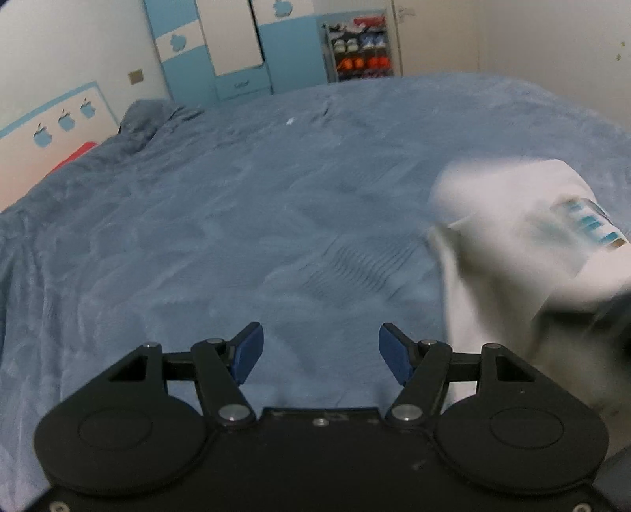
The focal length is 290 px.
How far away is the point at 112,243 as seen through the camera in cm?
45.6

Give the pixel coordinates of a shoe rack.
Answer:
(361, 47)

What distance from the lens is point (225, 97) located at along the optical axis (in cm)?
177.3

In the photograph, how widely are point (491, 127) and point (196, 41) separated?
6.458 feet

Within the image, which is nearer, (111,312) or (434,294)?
(434,294)

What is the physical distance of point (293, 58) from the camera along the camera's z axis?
1627mm

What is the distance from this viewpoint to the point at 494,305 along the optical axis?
22.3 cm

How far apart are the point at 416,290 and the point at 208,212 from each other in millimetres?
358

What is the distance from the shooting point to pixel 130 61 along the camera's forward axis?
1208mm

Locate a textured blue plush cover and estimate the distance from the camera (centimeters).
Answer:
(245,221), 41.6 centimeters

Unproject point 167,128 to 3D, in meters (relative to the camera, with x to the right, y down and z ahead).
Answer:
(-0.599, -0.513, 0.952)

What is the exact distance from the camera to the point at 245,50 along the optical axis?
1.55 meters

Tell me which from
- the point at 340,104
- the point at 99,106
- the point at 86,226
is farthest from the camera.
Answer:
the point at 99,106

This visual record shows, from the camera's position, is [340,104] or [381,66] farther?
[381,66]

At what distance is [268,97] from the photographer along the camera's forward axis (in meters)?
1.08

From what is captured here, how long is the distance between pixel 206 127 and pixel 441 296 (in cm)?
96.3

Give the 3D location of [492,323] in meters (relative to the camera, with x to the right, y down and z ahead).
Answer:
(0.143, 0.053, 0.212)

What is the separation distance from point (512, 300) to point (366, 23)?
2390 millimetres

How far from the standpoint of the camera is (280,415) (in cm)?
6.1
